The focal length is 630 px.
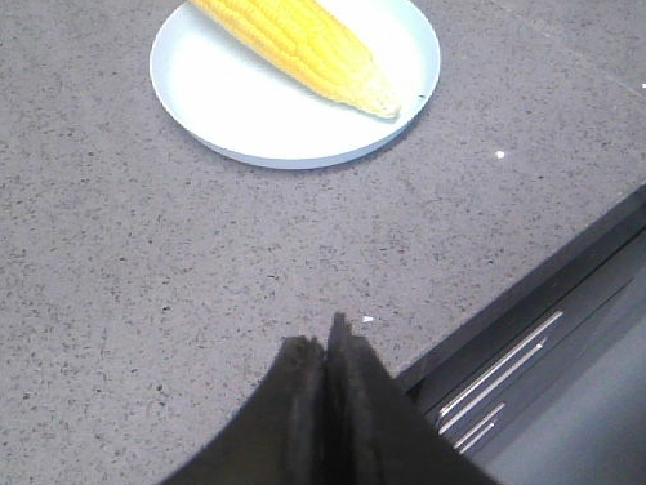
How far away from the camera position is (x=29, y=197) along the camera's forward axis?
36.4 centimetres

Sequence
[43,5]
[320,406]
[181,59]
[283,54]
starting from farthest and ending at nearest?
[43,5], [181,59], [283,54], [320,406]

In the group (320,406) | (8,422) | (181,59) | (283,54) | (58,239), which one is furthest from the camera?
(181,59)

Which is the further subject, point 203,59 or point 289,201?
point 203,59

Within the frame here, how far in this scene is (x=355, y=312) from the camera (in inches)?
12.54

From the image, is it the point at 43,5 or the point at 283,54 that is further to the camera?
the point at 43,5

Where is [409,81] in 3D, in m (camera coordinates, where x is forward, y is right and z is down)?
(0.405, 0.056, -0.103)

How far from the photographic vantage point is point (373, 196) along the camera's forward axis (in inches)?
14.20

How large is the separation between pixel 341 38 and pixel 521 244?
160 mm

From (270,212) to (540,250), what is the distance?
14.9cm

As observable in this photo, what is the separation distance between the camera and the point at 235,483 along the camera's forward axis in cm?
7.0

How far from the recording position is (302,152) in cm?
37.7

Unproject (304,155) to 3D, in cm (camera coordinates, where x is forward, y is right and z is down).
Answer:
(35.8, -1.0, -4.9)

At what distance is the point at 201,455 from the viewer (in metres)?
0.08

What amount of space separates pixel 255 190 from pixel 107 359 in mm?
122

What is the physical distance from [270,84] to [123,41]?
0.12 meters

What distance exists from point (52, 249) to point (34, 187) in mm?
48

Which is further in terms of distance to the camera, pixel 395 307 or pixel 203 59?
pixel 203 59

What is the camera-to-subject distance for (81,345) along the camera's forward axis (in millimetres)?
311

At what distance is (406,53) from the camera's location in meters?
0.42

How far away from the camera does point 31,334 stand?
1.031 ft

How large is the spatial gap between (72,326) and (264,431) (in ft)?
0.85

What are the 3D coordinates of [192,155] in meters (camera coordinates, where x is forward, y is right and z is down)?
(0.380, -0.078, -0.052)
